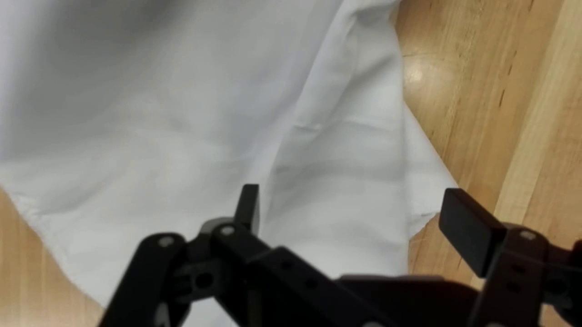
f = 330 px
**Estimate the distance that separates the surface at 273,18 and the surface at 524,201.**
I'd say 21.9 centimeters.

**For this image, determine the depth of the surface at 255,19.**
That's 17.6 centimeters.

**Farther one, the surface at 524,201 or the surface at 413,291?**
the surface at 524,201

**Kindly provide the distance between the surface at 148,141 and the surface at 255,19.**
About 8.9 centimeters.

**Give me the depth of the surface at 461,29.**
Approximately 20.4 centimeters.

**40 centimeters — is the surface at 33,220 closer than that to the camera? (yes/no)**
Yes

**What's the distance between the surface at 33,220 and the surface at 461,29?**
Approximately 27.6 centimeters.

